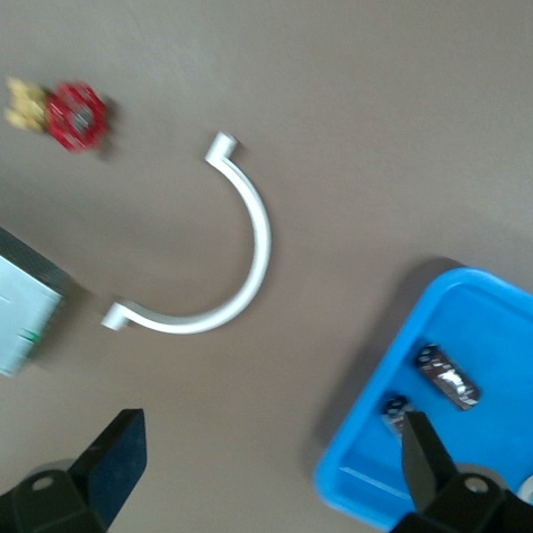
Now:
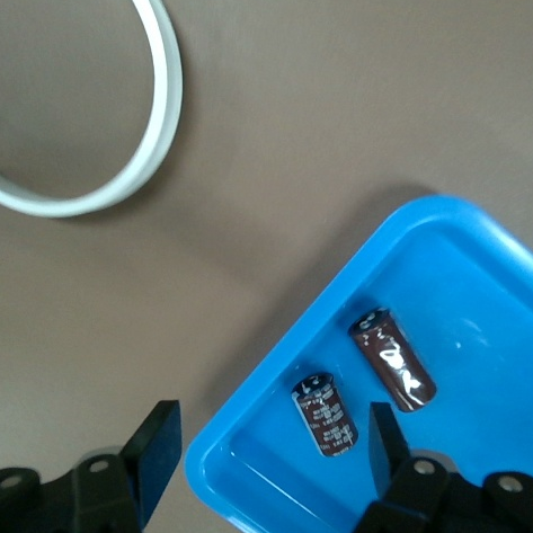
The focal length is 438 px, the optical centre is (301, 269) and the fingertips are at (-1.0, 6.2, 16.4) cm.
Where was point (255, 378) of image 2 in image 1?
[357, 412]
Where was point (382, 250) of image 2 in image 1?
[427, 309]
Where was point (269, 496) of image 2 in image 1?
[376, 492]
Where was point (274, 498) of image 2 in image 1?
[379, 493]
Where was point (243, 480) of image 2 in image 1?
[355, 485]
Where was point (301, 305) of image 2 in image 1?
[375, 354]
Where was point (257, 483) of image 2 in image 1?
[364, 485]
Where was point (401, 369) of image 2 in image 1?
[456, 382]
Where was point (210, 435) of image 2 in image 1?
[328, 460]
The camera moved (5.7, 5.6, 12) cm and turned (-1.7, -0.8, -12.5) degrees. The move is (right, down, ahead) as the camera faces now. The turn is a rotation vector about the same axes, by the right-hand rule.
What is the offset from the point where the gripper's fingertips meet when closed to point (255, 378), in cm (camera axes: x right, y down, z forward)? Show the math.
In image 1: (357, 412)
Lens distortion: small
Corrected for the turn = (357, 412) rotated by (1.7, 0.8, 12.5) degrees = (332, 407)
Disparity in x = 332 - 255 = 77 px
Pixels from centre = 332 - 301 = 31 px
Depth = (focal length × move right - pixels from centre × move ahead) / disparity = (438 × 5.7 - 31 × 12) / 77 = (2496.6 - 372) / 77 = 2124.6 / 77 = 27.6 cm
Right of the camera = (x - centre x) × depth / focal length = (255 - 301) × 27.6 / 438 = -2.9 cm
Down from the camera = (y - centre y) × depth / focal length = (378 - 269) × 27.6 / 438 = 6.9 cm
Offset = (right, down, depth) - fingertips = (-2.9, 6.9, 27.6) - (-1.0, 6.2, 16.4) = (-1.9, 0.7, 11.2) cm
Between the fingers? no
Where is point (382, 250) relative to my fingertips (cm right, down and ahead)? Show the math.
In image 1: (427, 309)
Lens distortion: small
Corrected for the turn = (427, 309) rotated by (1.7, 0.8, 12.5) degrees = (423, 323)
Disparity in y = 323 - 250 = 73 px
Pixels from centre = 323 - 269 = 54 px
Depth = (focal length × move down - pixels from centre × move ahead) / disparity = (438 × 5.6 - 54 × 12) / 73 = (2452.8 - 648) / 73 = 1804.8 / 73 = 24.7 cm
Right of the camera = (x - centre x) × depth / focal length = (382 - 301) × 24.7 / 438 = 4.6 cm
Down from the camera = (y - centre y) × depth / focal length = (250 - 269) × 24.7 / 438 = -1.1 cm
Offset = (right, down, depth) - fingertips = (4.6, -1.1, 24.7) - (-1.0, 6.2, 16.4) = (5.6, -7.3, 8.3) cm
Between the fingers? no
